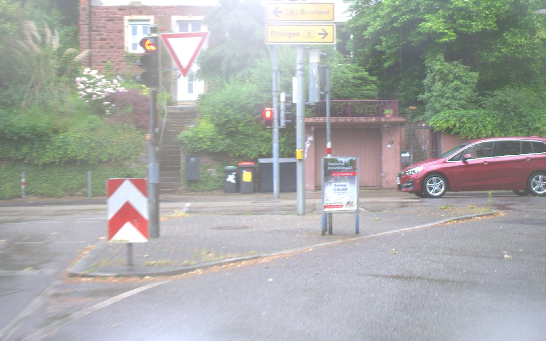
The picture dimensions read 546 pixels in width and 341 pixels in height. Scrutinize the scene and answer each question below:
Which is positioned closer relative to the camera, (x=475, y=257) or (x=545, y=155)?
(x=475, y=257)

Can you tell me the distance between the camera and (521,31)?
34749mm

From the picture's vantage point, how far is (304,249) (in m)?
13.6

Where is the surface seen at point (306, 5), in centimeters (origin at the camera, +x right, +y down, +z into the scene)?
(71, -322, 1958)

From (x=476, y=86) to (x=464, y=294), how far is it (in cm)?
2509

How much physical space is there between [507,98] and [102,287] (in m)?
24.4

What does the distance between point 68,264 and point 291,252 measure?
3.18m

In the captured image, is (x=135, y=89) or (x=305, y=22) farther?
(x=135, y=89)

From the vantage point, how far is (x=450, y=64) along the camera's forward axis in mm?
34064

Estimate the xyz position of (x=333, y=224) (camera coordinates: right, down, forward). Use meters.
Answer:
(1.04, 0.94, 16.18)

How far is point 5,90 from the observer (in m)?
36.7

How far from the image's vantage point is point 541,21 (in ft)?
115

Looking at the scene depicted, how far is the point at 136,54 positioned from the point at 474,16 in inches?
572

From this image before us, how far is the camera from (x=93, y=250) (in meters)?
13.9

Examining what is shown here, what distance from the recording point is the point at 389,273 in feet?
37.2

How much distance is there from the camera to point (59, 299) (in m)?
9.41

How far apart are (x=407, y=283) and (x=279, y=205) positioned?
2028mm

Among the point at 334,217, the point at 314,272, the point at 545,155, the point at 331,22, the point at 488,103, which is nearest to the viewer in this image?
the point at 314,272

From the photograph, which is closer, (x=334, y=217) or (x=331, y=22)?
(x=334, y=217)

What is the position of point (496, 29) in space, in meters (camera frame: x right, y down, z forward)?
(8.04, -4.90, 34.79)

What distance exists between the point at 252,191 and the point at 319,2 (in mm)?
8715

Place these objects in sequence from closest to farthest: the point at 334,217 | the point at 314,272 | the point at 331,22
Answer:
the point at 314,272 → the point at 334,217 → the point at 331,22

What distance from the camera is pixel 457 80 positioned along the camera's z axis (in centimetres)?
3439
